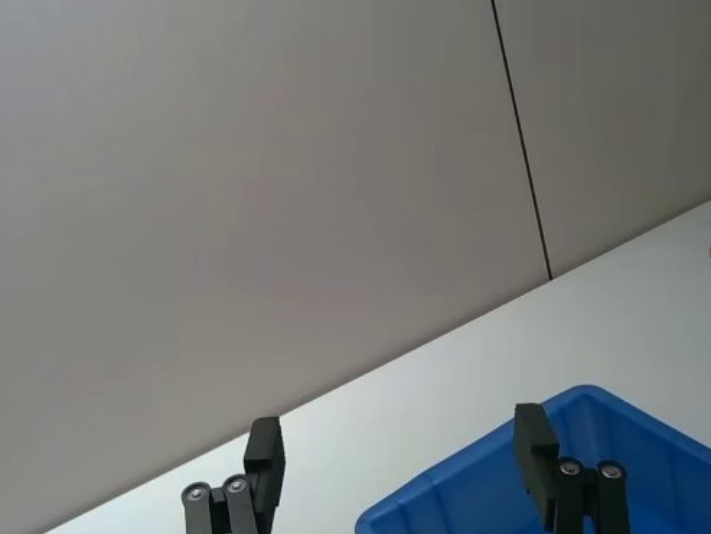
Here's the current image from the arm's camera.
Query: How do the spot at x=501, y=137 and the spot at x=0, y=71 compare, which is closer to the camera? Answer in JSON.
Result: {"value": "spot at x=0, y=71"}
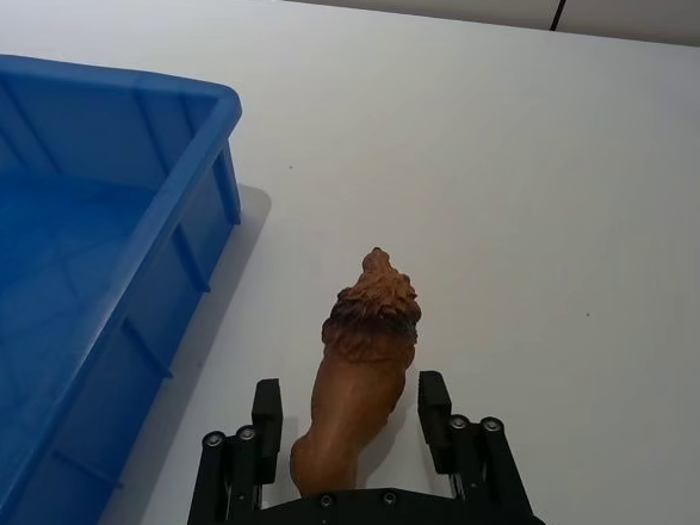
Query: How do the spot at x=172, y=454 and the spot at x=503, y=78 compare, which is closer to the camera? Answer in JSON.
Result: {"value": "spot at x=172, y=454"}
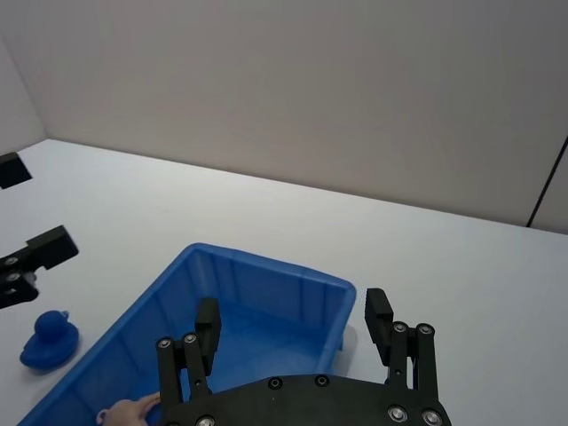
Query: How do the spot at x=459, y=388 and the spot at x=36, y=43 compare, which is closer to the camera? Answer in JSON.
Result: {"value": "spot at x=459, y=388"}
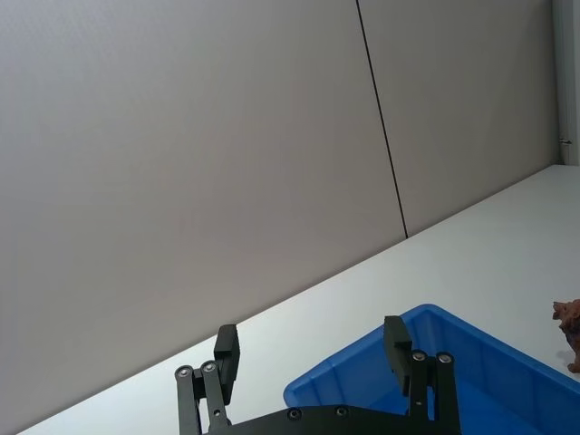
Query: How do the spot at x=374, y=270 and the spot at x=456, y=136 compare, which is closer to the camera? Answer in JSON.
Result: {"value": "spot at x=374, y=270"}
